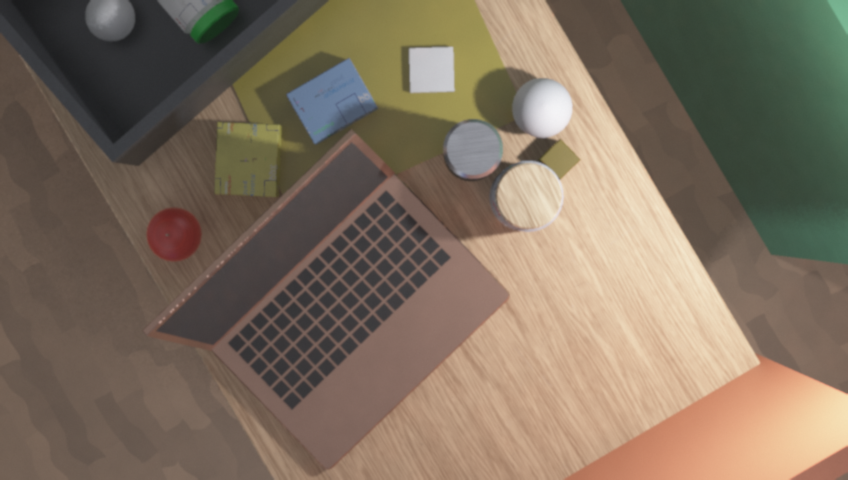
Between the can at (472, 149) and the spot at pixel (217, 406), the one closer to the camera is the can at (472, 149).
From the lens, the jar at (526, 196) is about 140 centimeters away.
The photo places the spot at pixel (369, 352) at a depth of 150 centimeters.
